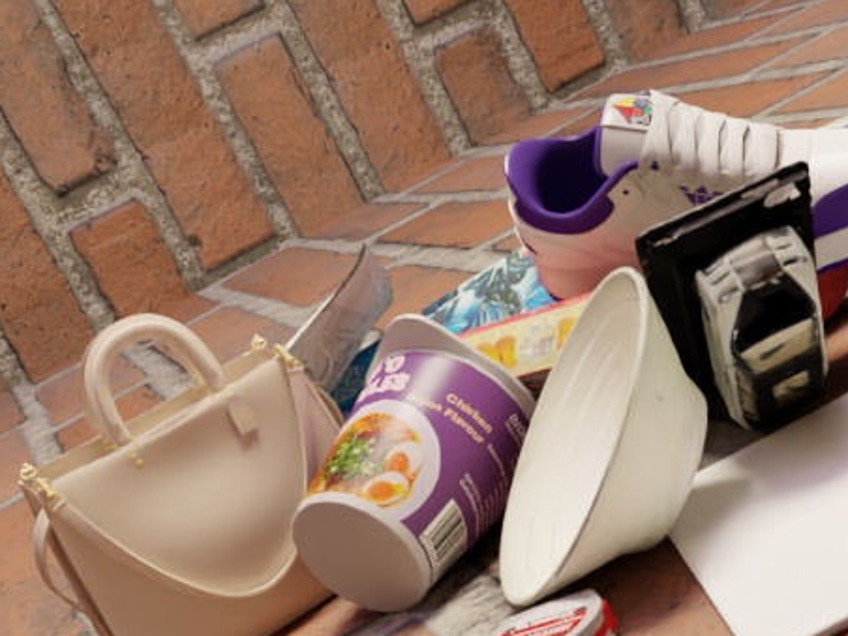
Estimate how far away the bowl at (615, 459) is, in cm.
85.9
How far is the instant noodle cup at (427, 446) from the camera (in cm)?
96.5
